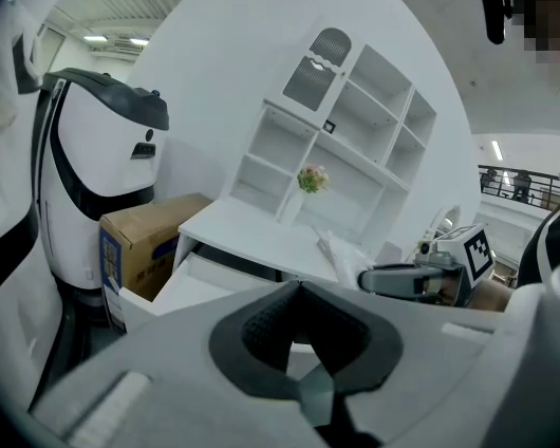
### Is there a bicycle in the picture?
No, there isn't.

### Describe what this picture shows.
A wide-angle view past a dark gripper shows a white desk with an open drawer and shelves above it, a vase of flowers, a cardboard box, and black-and-white machines nearby.

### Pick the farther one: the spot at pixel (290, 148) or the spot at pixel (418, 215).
the spot at pixel (418, 215)

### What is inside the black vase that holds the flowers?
The vase holding the flowers is white, not black, and its inside can't be seen.

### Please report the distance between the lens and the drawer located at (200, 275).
54.1 cm

